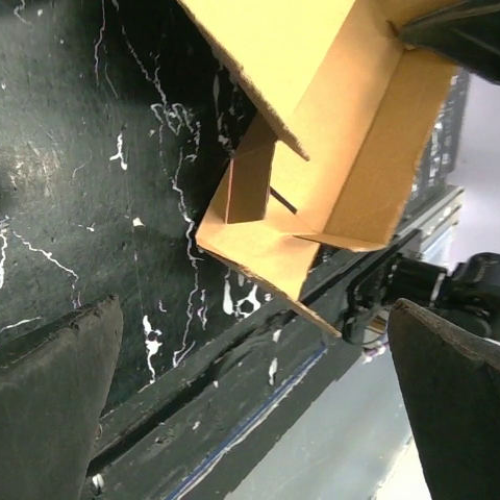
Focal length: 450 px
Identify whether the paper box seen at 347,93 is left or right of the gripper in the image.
Right
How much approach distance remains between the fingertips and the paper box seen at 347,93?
Around 8.1 in
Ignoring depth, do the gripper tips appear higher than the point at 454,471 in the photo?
Yes
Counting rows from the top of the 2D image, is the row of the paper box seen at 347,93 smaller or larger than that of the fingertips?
Smaller
